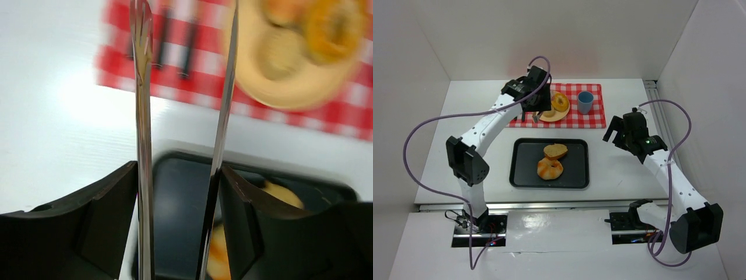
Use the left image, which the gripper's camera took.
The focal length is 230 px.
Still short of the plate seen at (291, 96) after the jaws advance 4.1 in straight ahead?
Yes.
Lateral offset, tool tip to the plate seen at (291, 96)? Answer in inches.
Right 6.2 in.
